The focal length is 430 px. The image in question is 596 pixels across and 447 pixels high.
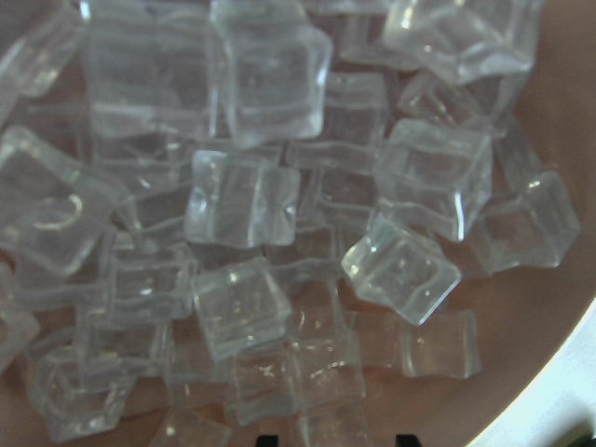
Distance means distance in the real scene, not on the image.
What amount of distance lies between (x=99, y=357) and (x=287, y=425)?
0.069m

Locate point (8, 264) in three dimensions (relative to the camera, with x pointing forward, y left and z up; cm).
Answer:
(11.6, 7.9, -1.2)

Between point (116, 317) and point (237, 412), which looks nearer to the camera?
point (116, 317)

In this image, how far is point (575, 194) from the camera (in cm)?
12.7

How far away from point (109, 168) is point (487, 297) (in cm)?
13.3

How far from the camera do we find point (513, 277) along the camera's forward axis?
0.152m

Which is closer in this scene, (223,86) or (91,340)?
(223,86)

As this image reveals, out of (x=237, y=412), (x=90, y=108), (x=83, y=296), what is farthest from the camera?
(x=237, y=412)

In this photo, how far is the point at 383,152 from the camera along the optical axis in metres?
0.125

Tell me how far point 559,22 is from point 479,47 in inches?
0.74

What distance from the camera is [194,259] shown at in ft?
0.415

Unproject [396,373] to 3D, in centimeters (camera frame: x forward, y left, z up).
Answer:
(16.4, -3.7, -5.8)

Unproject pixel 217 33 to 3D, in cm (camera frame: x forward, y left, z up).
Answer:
(9.5, 1.8, 4.2)

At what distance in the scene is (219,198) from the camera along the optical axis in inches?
4.63

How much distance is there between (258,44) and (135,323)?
3.40 inches

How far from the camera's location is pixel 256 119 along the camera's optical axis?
0.349 feet

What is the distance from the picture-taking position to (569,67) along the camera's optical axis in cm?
10.8

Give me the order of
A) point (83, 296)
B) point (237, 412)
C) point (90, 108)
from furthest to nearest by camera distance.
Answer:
point (237, 412)
point (83, 296)
point (90, 108)

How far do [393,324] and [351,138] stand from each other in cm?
7.4

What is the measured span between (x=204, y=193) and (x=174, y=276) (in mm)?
28

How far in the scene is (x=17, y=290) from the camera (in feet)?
0.381

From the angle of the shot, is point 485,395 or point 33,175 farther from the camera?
point 485,395

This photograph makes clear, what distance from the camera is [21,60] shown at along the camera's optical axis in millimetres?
93
